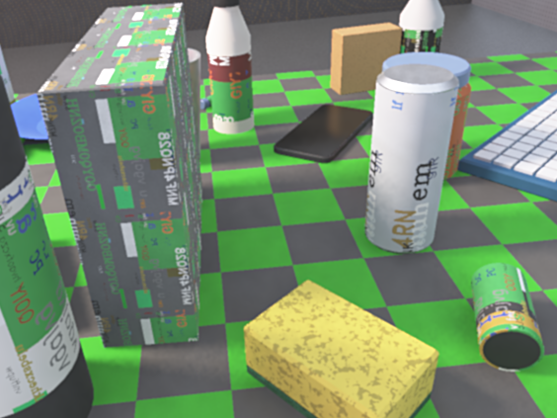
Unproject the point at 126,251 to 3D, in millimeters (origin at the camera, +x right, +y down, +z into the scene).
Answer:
(-86, 24, 296)

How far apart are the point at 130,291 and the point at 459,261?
243mm

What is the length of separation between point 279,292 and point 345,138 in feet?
0.824

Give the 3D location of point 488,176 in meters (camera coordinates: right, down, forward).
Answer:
(0.194, -0.030, 0.506)

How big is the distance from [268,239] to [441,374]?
17.2 centimetres

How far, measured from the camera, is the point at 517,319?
307mm

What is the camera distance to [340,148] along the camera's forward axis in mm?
560

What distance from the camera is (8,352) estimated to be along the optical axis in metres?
0.230

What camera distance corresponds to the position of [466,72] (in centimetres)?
45.8

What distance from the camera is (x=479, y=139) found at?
586mm

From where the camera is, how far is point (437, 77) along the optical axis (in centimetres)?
35.5

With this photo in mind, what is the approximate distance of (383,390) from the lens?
0.260 m

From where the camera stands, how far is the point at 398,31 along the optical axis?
695 mm

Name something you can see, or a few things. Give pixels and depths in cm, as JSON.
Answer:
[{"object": "can", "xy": [409, 155], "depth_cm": 36.6}, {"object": "phone", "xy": [324, 133], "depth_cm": 58.9}, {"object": "sponge", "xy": [340, 365], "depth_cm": 27.4}]
